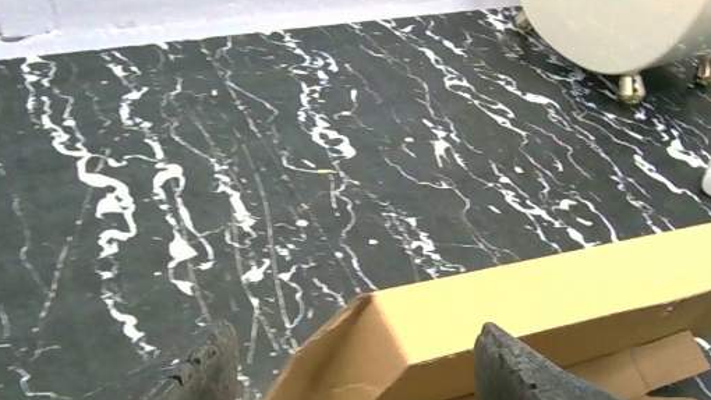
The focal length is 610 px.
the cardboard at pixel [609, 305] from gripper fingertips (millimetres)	96
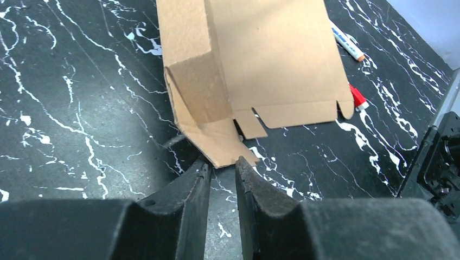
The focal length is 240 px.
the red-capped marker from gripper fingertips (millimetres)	275
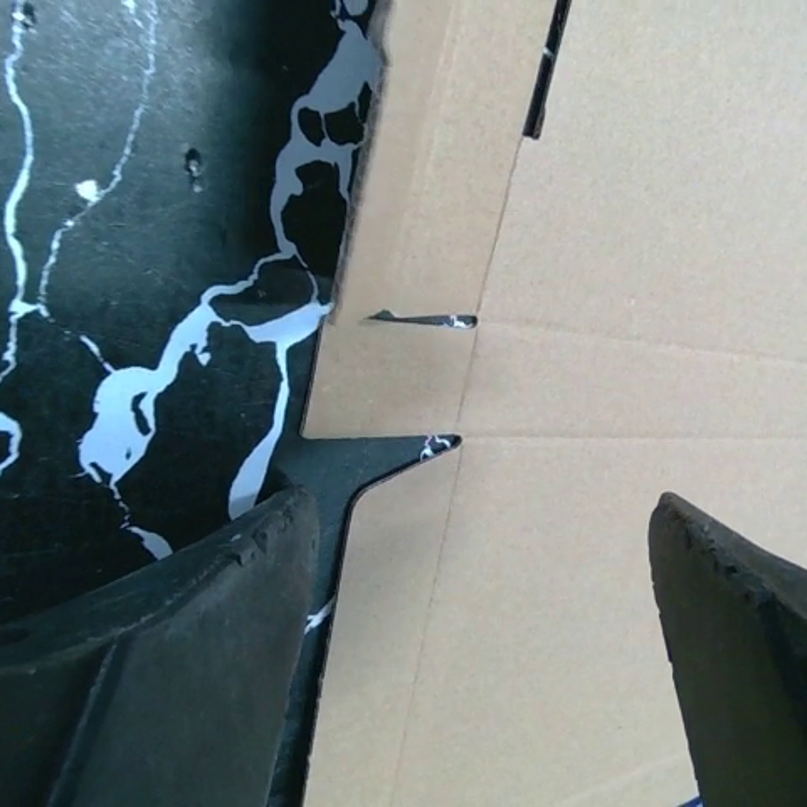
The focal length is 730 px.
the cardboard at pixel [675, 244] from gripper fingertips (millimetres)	92
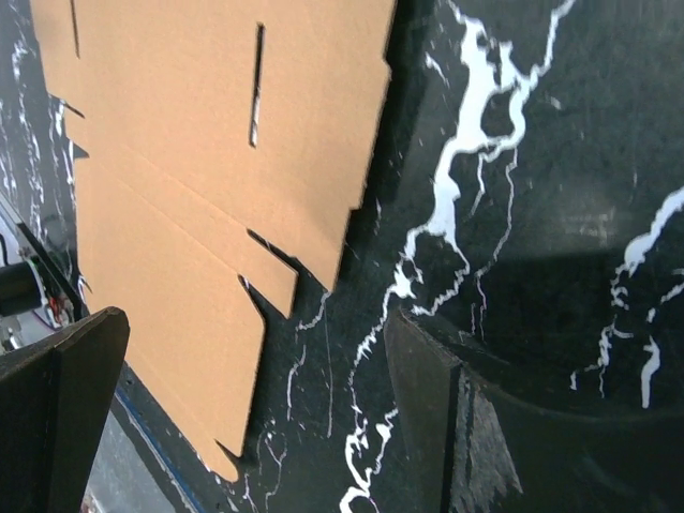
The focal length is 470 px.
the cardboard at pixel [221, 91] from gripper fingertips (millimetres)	116
